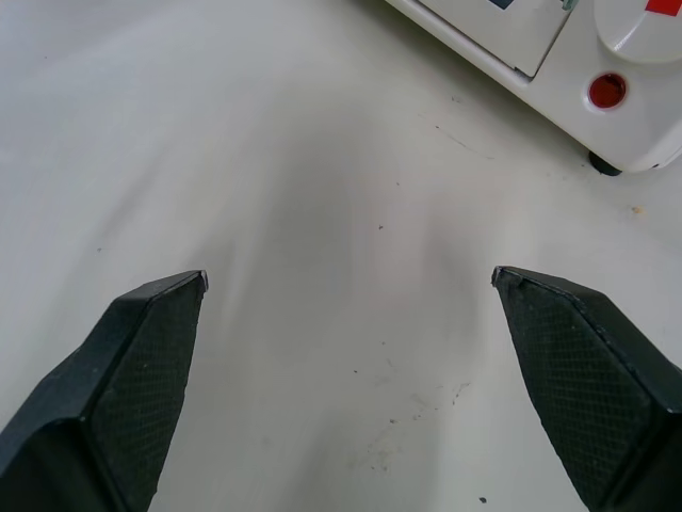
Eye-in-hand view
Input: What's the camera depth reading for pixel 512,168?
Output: 17.4 cm
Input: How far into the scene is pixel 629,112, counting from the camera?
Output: 14.5 cm
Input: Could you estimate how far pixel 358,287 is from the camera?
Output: 13.6 cm
